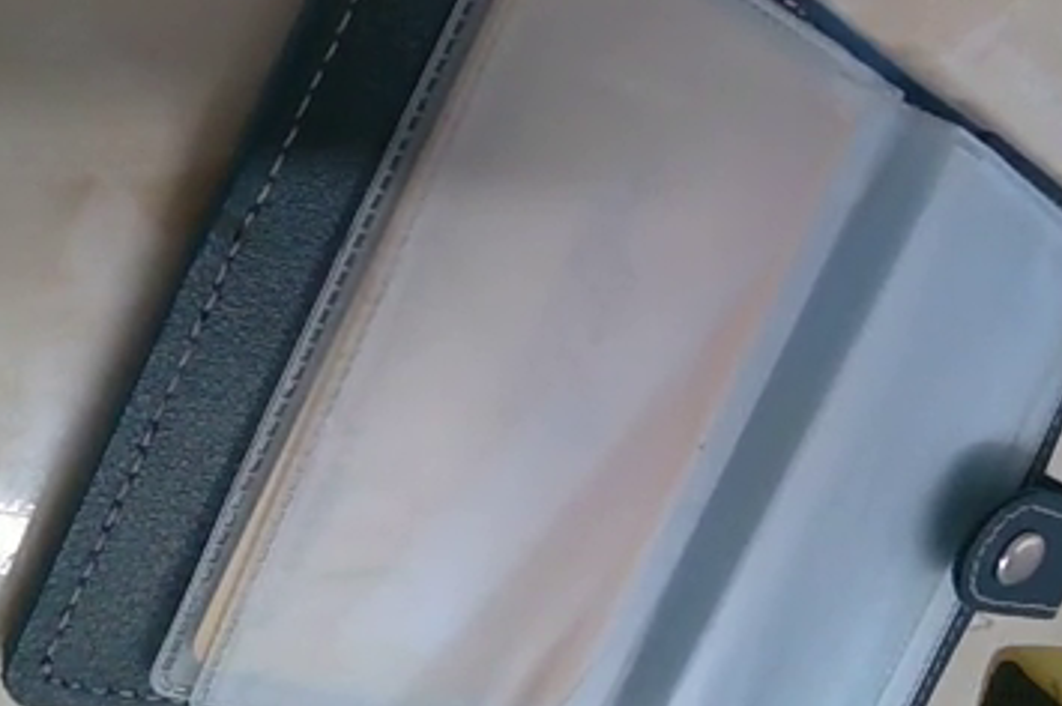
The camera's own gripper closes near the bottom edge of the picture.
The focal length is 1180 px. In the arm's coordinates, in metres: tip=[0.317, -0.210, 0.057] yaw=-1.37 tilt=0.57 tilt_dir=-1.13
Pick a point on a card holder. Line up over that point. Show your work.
Card holder: pixel (237, 510)
Where the gripper would land: (285, 508)
Gap right in the image ≈ -0.004 m
Gap up in the image ≈ 0.001 m
Image right, in the arm's axes = (cos(yaw), sin(yaw)) = (cos(-1.37), sin(-1.37)) = (0.199, -0.980)
Image up, in the arm's axes = (-sin(yaw), cos(yaw)) = (0.980, 0.199)
Move = gap right × image right + gap up × image up = -0.004 × (0.199, -0.980) + 0.001 × (0.980, 0.199) = (0.000, 0.004) m
Goal = tip + move = (0.317, -0.210) + (0.000, 0.004) = (0.317, -0.206) m
Length of the move = √(0.000² + 0.004²) = 0.004 m
Already lined up (within 0.02 m)? 0.004 < 0.02, so yes
